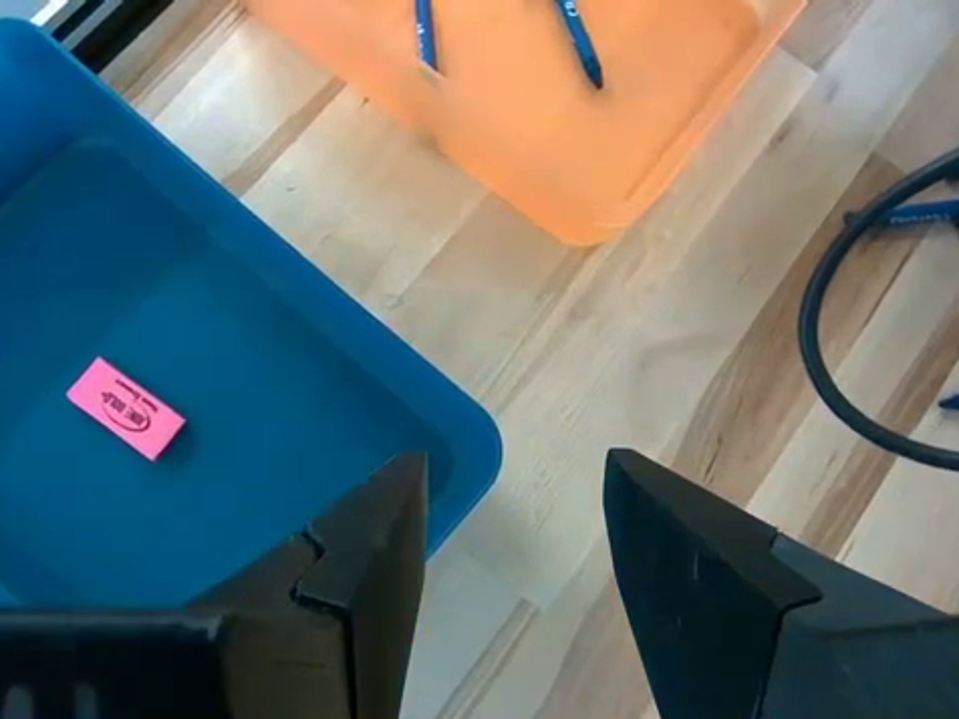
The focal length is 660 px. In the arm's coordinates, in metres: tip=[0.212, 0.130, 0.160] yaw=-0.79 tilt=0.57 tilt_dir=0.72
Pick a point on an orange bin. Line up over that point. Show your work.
Orange bin: at (577, 150)
Going straight down, the gripper lands at: (485, 500)
Error right in the picture ≈ 0.049 m
Error up in the picture ≈ 0.168 m
Picture right, in the arm's axes = (cos(yaw), sin(yaw)) = (cos(-0.79), sin(-0.79)) = (0.704, -0.710)
Picture up, in the arm's axes = (-sin(yaw), cos(yaw)) = (0.710, 0.704)
Move = error right * picture right + error up * picture up = 0.049 * (0.704, -0.710) + 0.168 * (0.710, 0.704) = (0.154, 0.083) m
Goal = tip + move = (0.212, 0.130) + (0.154, 0.083) = (0.366, 0.213) m
Distance to move = sqrt(0.154^2 + 0.083^2) = 0.175 m
Lined up to begin with (within 0.02 m)? 0.175 >= 0.02, so no
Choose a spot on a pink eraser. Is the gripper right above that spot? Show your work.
Pink eraser: at (111, 399)
Going straight down, the gripper lands at: (485, 500)
Error right in the picture ≈ -0.154 m
Error up in the picture ≈ 0.042 m
Picture right, in the arm's axes = (cos(yaw), sin(yaw)) = (cos(-0.79), sin(-0.79)) = (0.704, -0.710)
Picture up, in the arm's axes = (-sin(yaw), cos(yaw)) = (0.710, 0.704)
Move = error right * picture right + error up * picture up = -0.154 * (0.704, -0.710) + 0.042 * (0.710, 0.704) = (-0.079, 0.139) m
Goal = tip + move = (0.212, 0.130) + (-0.079, 0.139) = (0.133, 0.269) m
Distance to move = sqrt((-0.079)^2 + 0.139^2) = 0.160 m
Lined up (within 0.02 m)? 0.160 >= 0.02, so no
